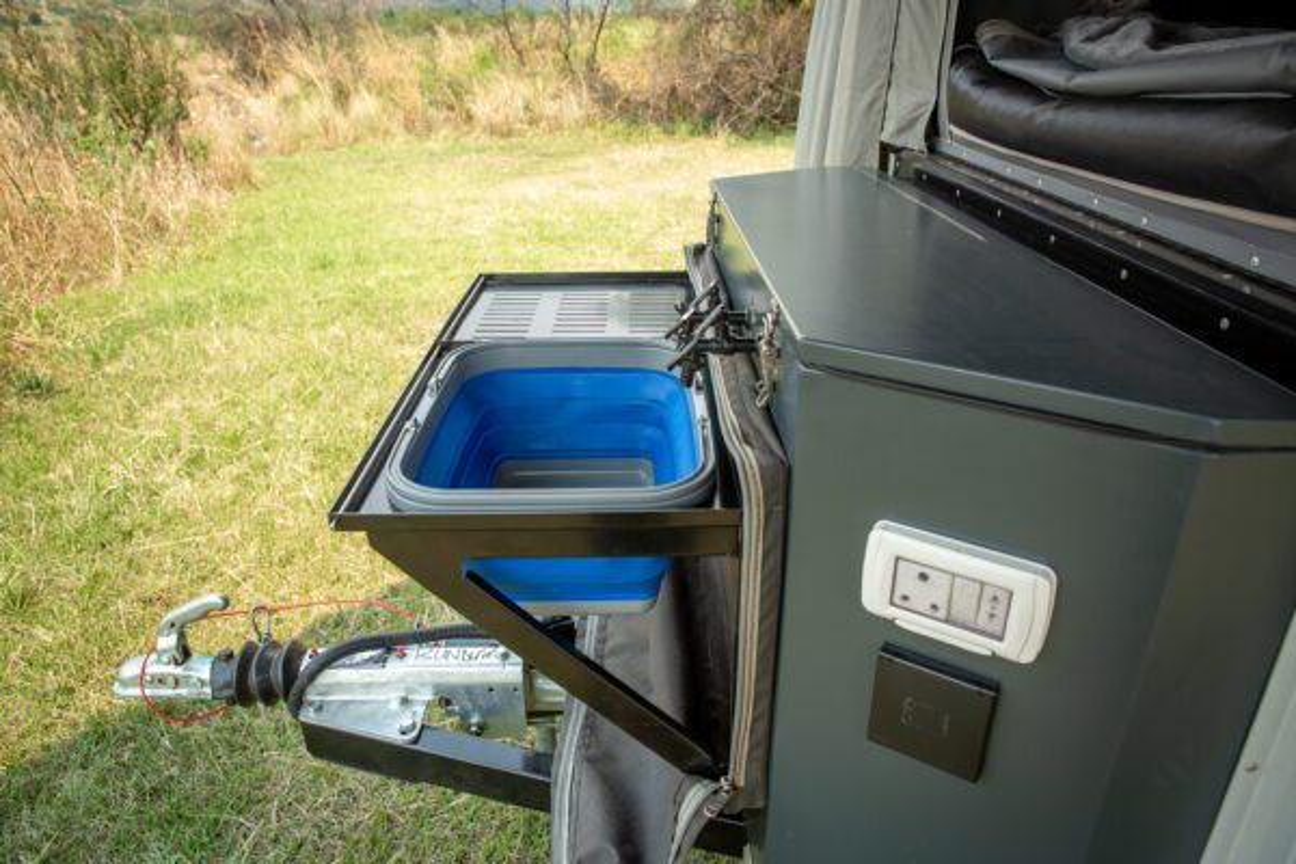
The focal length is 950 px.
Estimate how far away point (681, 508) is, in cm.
69.6
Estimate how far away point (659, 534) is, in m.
0.699
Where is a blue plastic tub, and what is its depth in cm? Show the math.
Position in the image: (556, 459)
Opposite edges: (405, 437), (707, 480)
Apparent span = √((707 - 405)² + (480 - 437)²) = 305 px
Actual span ≈ 30.6 cm
Distance = focal length · actual span / apparent span = 950 · 30.6 / 305 = 95.3 cm
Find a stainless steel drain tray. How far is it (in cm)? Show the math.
Position in the image: (571, 312)
Opposite edges: (459, 325), (683, 301)
Apparent span = √((683 - 459)² + (325 - 301)²) = 225 px
Actual span ≈ 25.0 cm
Distance = focal length · actual span / apparent span = 950 · 25.0 / 225 = 105.6 cm
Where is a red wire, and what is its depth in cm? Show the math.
Position in the image: (245, 612)
Opposite edges: (143, 700), (392, 603)
Apparent span = √((392 - 143)² + (700 - 603)²) = 267 px
Actual span ≈ 36.5 cm
Distance = focal length · actual span / apparent span = 950 · 36.5 / 267 = 129.9 cm
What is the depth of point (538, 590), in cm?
79.5
